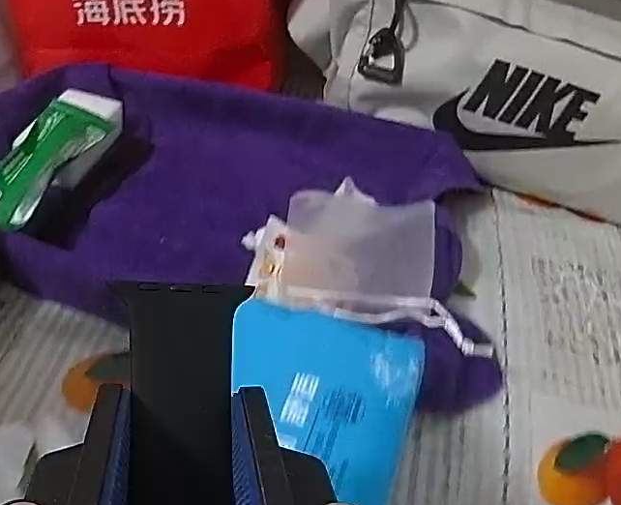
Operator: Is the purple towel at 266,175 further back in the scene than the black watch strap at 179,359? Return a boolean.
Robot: True
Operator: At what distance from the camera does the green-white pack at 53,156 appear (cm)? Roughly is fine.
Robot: 36 cm or so.
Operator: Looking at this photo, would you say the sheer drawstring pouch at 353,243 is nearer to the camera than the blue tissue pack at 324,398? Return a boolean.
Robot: False
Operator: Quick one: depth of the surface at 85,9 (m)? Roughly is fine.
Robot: Around 0.43 m.
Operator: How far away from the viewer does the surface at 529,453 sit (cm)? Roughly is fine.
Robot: I'd say 28 cm.
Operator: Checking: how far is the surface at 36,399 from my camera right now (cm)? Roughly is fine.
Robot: It's roughly 27 cm from the lens.
